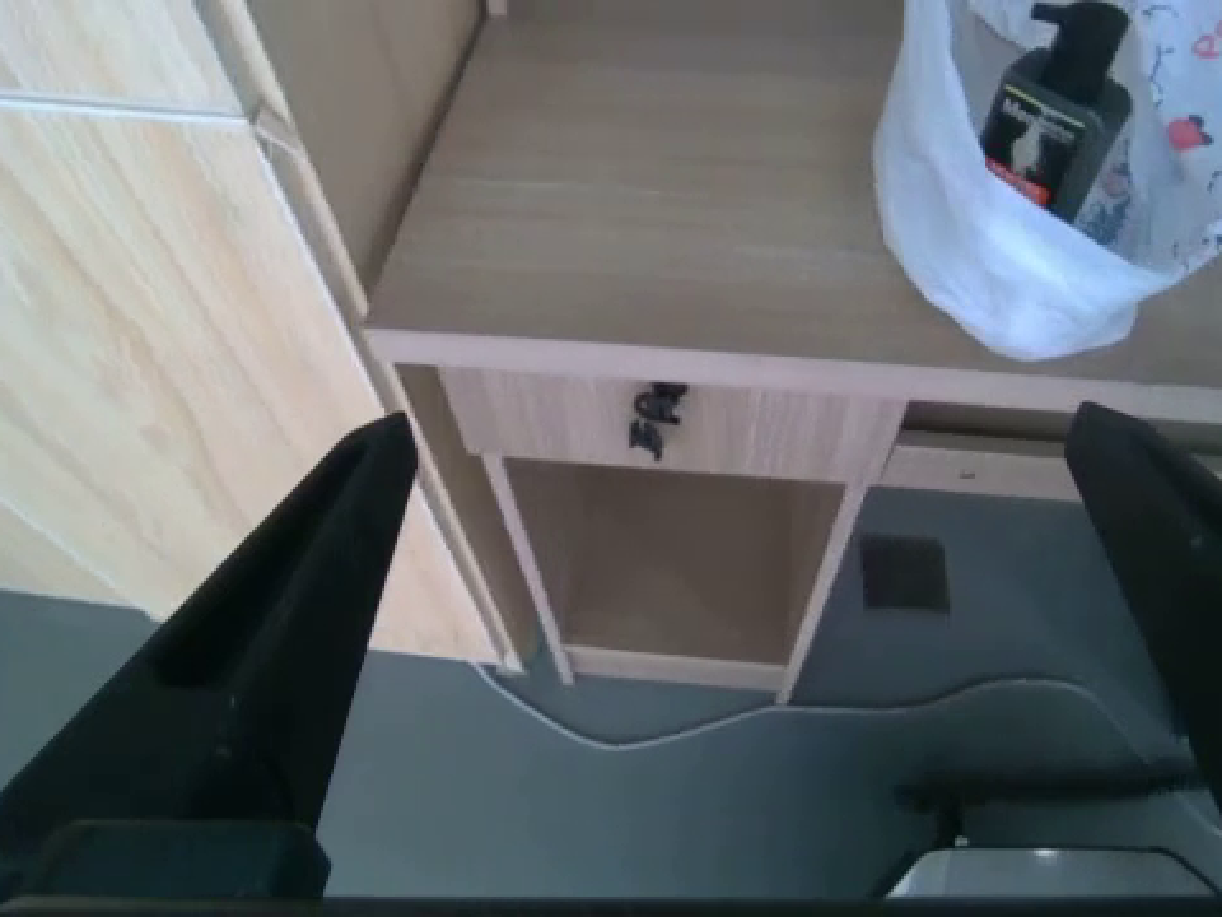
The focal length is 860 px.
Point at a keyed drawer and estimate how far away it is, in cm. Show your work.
Position in the image: (668, 424)
Edges: (454, 409), (893, 441)
Span in pixels = sqrt((893 - 454)^2 + (441 - 409)^2) = 440 px
True span: about 27.7 cm
Distance = focal length * true span / span in pixels = 860 * 27.7 / 440 = 54.1 cm
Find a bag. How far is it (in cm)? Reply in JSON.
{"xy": [1042, 281], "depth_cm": 39.0}
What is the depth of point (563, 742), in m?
1.035
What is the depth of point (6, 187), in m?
0.450
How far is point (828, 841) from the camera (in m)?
0.970
